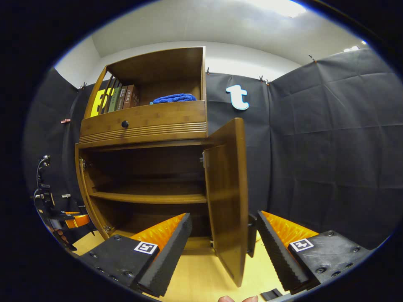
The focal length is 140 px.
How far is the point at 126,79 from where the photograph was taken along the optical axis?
66.4 cm

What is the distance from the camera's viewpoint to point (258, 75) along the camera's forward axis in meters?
1.28

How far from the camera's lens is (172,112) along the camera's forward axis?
44.6 centimetres

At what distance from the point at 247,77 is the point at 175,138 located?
4.289 ft

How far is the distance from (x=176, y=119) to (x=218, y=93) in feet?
2.84

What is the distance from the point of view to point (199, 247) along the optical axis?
0.46 metres

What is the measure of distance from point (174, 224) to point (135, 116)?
0.45 metres

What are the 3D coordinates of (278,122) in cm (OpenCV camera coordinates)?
(69.5, -29.7, 105.8)

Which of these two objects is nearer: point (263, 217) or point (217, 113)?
point (263, 217)

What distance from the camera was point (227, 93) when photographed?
3.762 feet

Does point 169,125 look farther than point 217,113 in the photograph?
No

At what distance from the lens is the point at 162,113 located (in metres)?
0.44

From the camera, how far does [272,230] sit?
0.08m

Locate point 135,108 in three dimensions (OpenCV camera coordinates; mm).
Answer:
(-247, -178, 436)

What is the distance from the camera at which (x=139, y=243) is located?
0.215 feet

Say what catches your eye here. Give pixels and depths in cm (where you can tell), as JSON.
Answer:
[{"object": "tall brown wooden shoe cabinet", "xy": [143, 126], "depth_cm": 43.6}, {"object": "pale wooden floor", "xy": [199, 277]}, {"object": "folded blue cloth", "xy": [174, 99], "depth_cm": 53.4}]

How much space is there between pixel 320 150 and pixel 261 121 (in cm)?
64.5

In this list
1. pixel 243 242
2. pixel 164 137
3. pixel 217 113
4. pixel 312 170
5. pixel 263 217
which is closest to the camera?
pixel 263 217
